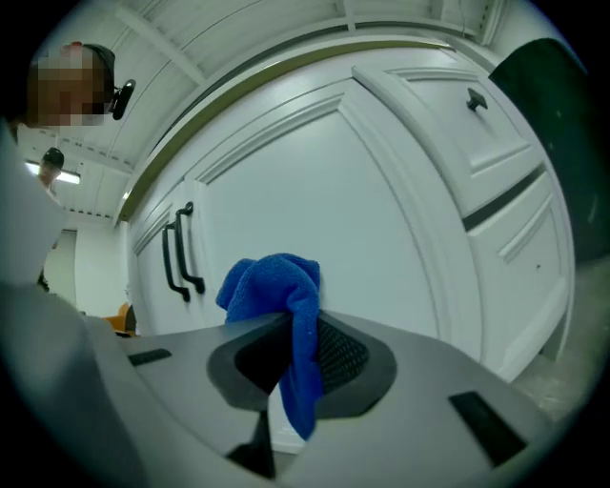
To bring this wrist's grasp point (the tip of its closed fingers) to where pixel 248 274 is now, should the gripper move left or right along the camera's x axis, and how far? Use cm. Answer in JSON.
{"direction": "left", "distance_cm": 3.5}

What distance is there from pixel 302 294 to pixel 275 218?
78 millimetres

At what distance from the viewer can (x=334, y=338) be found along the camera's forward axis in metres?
0.077

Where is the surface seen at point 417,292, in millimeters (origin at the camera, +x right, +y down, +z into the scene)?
(98, 45, 101)

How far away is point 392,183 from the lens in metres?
0.113

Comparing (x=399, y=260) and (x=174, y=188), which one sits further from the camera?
(x=174, y=188)

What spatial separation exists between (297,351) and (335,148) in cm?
18.4

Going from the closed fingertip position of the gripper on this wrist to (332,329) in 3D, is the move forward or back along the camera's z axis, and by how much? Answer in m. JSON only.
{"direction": "back", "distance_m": 0.027}

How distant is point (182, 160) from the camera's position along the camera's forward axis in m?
0.198

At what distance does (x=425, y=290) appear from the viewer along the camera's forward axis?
0.325ft

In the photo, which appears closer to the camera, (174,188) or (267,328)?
(267,328)

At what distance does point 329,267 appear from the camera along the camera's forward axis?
12.3 cm

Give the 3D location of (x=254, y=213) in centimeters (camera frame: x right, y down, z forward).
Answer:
(-5.3, -2.9, 14.7)

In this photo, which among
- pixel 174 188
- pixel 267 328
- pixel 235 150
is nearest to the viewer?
pixel 267 328

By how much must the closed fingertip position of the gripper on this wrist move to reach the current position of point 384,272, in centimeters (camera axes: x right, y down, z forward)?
(7.4, -2.6, 0.4)

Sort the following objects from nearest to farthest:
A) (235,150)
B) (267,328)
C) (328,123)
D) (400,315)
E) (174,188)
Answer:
1. (267,328)
2. (400,315)
3. (328,123)
4. (235,150)
5. (174,188)

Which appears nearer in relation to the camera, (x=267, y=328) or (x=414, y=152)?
(x=267, y=328)

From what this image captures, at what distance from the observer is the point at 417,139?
0.105m

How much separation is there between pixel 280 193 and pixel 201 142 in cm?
20.2

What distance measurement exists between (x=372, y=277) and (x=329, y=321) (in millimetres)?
54

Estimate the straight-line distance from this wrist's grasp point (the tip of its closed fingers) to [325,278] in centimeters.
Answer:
3.5

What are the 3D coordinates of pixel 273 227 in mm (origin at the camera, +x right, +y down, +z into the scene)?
(-31, -13, 139)

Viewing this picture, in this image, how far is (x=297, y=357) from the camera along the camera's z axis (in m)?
0.089

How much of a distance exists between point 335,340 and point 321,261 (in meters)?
0.065

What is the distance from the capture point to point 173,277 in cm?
17.8

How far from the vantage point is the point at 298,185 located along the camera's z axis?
0.137 m

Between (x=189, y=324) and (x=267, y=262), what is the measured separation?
189 millimetres
